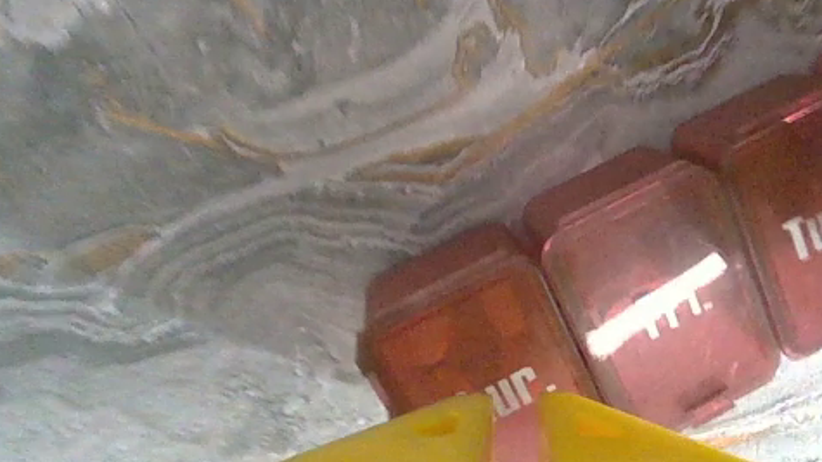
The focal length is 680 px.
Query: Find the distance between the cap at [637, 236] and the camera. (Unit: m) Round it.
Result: Approx. 0.10 metres.
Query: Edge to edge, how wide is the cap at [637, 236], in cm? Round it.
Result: Approx. 3 centimetres.
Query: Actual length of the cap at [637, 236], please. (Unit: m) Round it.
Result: Approx. 0.04 metres.
